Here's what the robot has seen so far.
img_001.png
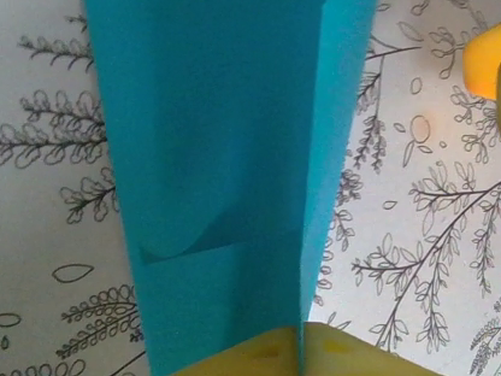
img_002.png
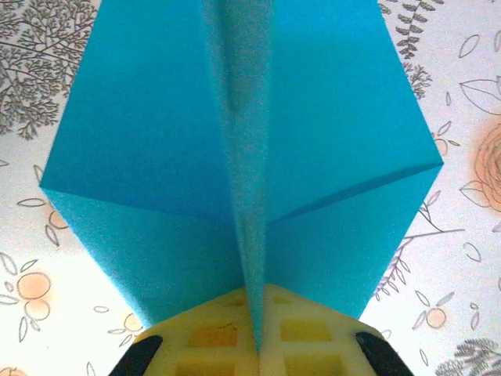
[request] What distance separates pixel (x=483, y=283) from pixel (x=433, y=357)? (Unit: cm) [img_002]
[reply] 4.1cm
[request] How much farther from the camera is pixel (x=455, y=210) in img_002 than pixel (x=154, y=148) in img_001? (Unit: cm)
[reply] 3.2cm
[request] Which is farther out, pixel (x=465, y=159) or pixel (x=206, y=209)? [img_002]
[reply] pixel (x=465, y=159)
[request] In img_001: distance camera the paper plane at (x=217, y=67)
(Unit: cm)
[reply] 11.0cm
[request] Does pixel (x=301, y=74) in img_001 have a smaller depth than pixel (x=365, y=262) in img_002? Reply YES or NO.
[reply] NO
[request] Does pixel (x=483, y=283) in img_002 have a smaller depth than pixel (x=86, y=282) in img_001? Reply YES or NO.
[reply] NO
